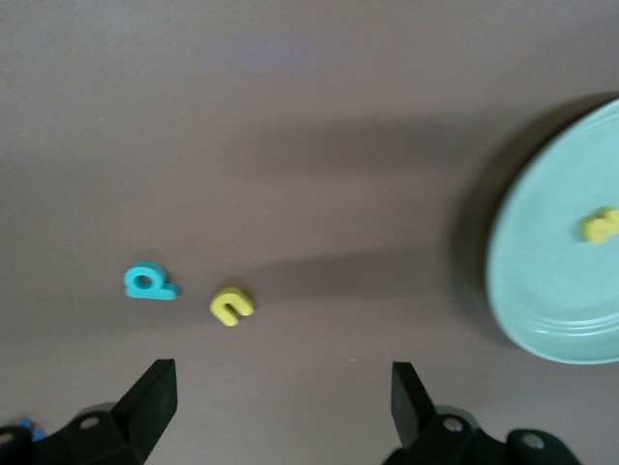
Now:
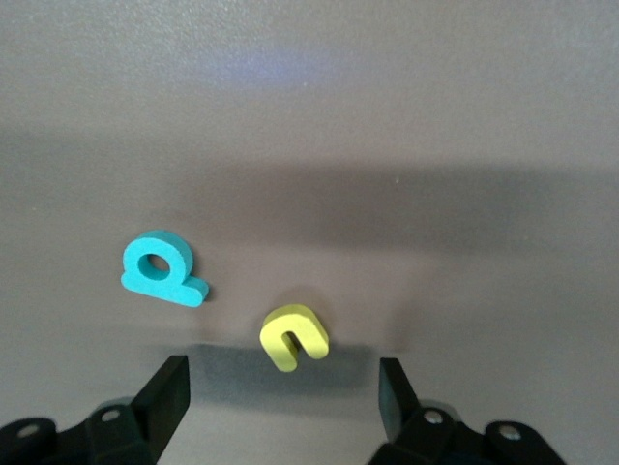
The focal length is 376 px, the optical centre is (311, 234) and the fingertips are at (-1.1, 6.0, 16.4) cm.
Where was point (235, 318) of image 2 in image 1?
[195, 300]
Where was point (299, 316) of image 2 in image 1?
[232, 294]
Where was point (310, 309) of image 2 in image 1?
[239, 288]
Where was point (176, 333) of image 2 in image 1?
[160, 317]
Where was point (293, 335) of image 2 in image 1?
[230, 305]
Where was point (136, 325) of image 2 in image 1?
[137, 316]
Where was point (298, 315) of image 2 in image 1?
[231, 293]
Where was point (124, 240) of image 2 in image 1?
[123, 269]
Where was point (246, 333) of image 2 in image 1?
[203, 308]
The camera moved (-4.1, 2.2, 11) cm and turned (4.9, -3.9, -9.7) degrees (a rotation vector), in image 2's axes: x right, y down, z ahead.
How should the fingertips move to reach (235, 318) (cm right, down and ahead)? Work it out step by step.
Match in image 1: (195, 300)
Lens distortion: small
Without the rotation = (195, 300) rotated by (-4.9, 3.9, 9.7) degrees = (209, 313)
Shift in x = 209 − 235 = -26 px
Pixels from centre = 209 − 311 = -102 px
Depth = (focal length × move right − pixels from centre × move ahead) / shift = (376 × (-4.1) − (-102) × 11) / (-26) = (-1541.6 − (-1122)) / (-26) = -419.6 / (-26) = 16.1 cm
Right of the camera = (x − centre x) × depth / focal length = (235 − 311) × 16.1 / 376 = -3.3 cm
Down from the camera = (y − centre y) × depth / focal length = (318 − 234) × 16.1 / 376 = 3.6 cm
Offset = (right, down, depth) − fingertips = (-3.3, 3.6, 16.1) − (-1.1, 6.0, 16.4) = (-2.2, -2.4, -0.3) cm
Is that point where the fingertips would close? no
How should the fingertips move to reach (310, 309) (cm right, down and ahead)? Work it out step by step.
Match in image 1: (239, 288)
Lens distortion: small
Without the rotation = (239, 288) rotated by (-4.9, 3.9, 9.7) degrees = (253, 309)
Shift in x = 253 − 310 = -57 px
Pixels from centre = 253 − 311 = -58 px
Depth = (focal length × move right − pixels from centre × move ahead) / shift = (376 × (-4.1) − (-58) × 11) / (-57) = (-1541.6 − (-638)) / (-57) = -903.6 / (-57) = 15.9 cm
Right of the camera = (x − centre x) × depth / focal length = (310 − 311) × 15.9 / 376 = 0.0 cm
Down from the camera = (y − centre y) × depth / focal length = (309 − 234) × 15.9 / 376 = 3.2 cm
Offset = (right, down, depth) − fingertips = (0.0, 3.2, 15.9) − (-1.1, 6.0, 16.4) = (1.1, -2.8, -0.5) cm
Is that point where the fingertips would close? no
